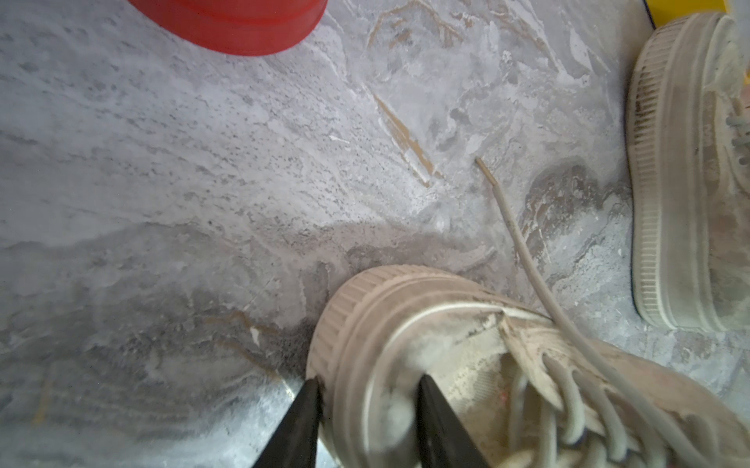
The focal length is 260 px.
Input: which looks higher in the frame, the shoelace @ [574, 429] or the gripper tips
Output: The gripper tips.
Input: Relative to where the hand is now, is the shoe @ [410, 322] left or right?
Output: Right.
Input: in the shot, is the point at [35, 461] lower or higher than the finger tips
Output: Lower.
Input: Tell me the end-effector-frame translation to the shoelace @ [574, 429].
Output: Right by 7.1 centimeters, down by 0.8 centimeters, back by 0.9 centimeters.
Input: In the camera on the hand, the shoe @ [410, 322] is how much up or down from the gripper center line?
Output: Up by 2.6 centimeters.
